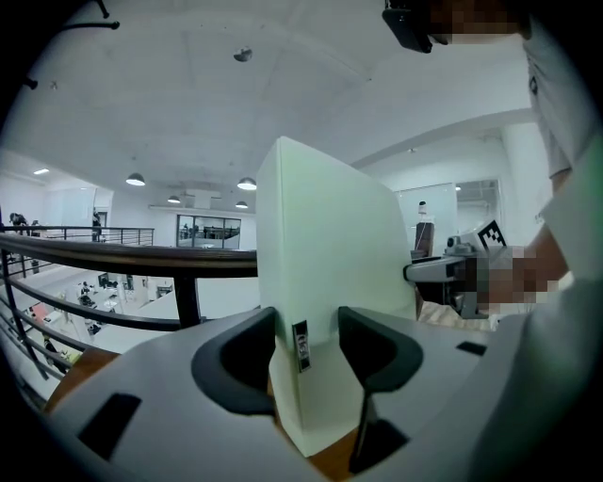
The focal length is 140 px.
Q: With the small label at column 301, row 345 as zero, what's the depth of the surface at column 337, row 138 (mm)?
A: 2034 millimeters farther.
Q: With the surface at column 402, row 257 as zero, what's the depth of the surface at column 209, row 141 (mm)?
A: 2648 millimeters farther.
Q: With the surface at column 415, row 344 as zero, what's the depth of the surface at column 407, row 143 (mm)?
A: 1160 millimeters farther.
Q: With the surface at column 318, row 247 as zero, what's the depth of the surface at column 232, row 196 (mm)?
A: 5297 millimeters farther.
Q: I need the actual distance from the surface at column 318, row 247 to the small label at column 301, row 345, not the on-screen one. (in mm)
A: About 68 millimeters apart.
